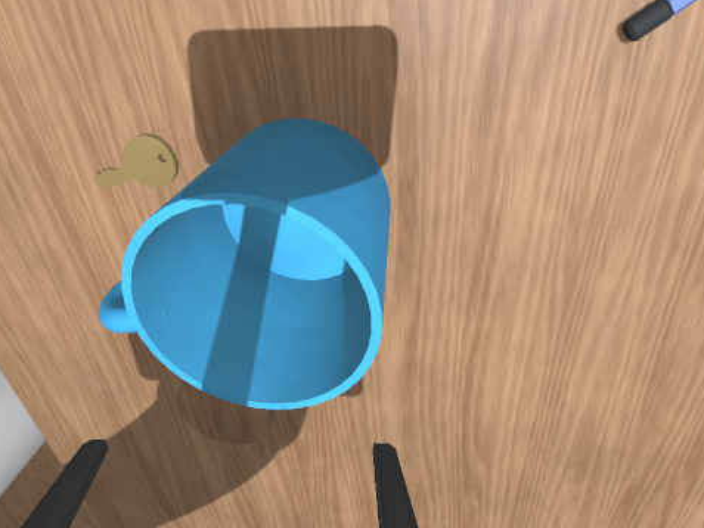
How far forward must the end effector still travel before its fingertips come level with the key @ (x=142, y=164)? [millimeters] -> 111 mm
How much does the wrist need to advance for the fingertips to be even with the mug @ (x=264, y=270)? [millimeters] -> 100 mm
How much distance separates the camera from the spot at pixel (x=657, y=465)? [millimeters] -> 247 mm
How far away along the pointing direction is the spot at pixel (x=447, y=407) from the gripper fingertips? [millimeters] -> 92 mm
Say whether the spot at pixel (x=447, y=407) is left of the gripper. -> nope
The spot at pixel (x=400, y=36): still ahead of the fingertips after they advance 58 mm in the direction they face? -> yep
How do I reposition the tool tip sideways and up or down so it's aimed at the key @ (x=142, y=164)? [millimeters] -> left 60 mm, then up 44 mm
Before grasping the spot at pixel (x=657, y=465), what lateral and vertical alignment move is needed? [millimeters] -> right 211 mm, then down 118 mm
